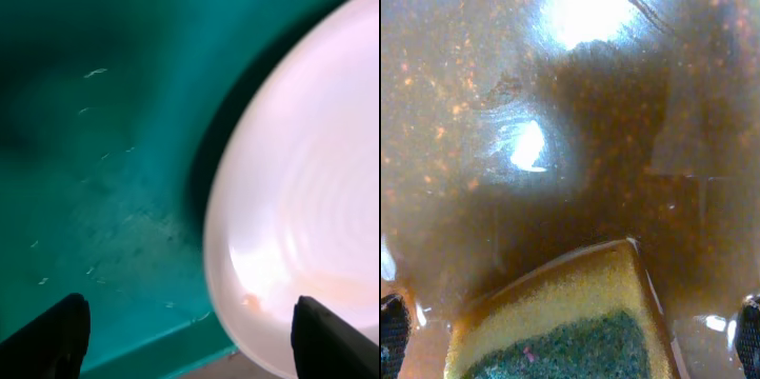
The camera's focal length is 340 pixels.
Lining up the fingers on the yellow-green sponge located at 552,310 means moving them zero centimetres left and one centimetre up.
